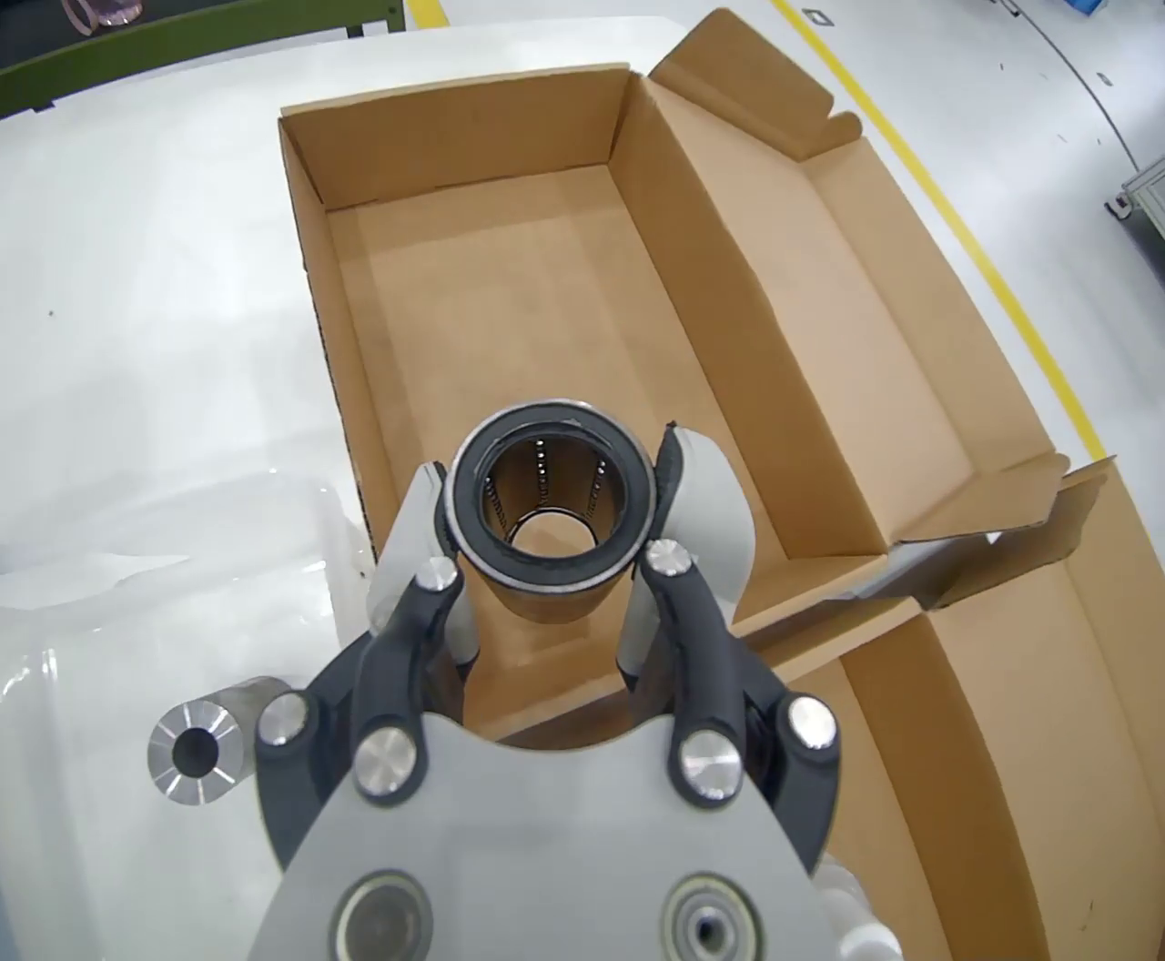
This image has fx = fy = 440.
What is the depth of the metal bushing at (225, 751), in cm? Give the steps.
Actual size ≈ 3.5 cm
Edges: (206, 695), (237, 783)
Apparent size = √((237 - 206)² + (783 - 695)²) = 93 px
Depth = focal length · actual size / apparent size = 440 · 3.5 / 93 = 16.6 cm
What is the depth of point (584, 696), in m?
0.16
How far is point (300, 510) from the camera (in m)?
0.23
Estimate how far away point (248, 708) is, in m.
0.17
